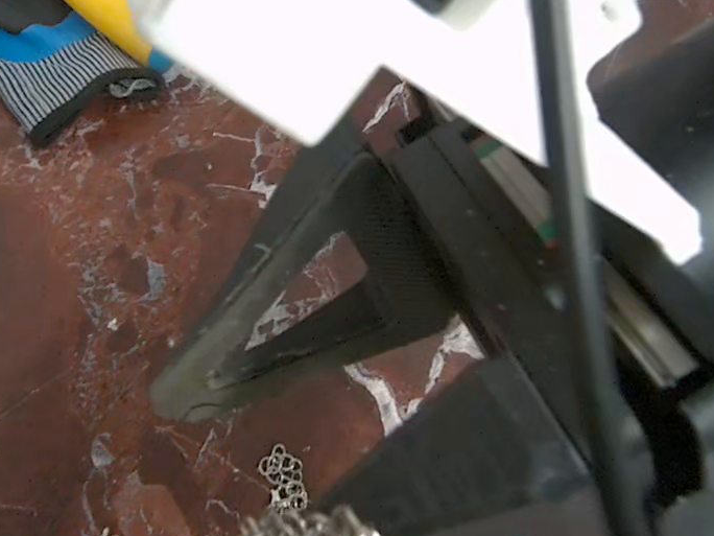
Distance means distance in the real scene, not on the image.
1. So how far is the spot at pixel 73,117 from the spot at pixel 450,493? Round it. Don't use digits.
twenty-nine centimetres
2. Quick one: the spot at pixel 622,389 or the spot at pixel 64,309, which is farther out from the camera?
the spot at pixel 64,309
3. Depth estimate for the spot at pixel 113,185, please. Round it. Don't use digits.
thirty-two centimetres
4. What's the depth to the spot at pixel 191,462? Round it. Don't use digits.
twenty-seven centimetres
5. Calculate the distance from the spot at pixel 191,462 to the spot at pixel 64,309. Round it. Don't use digits.
eight centimetres
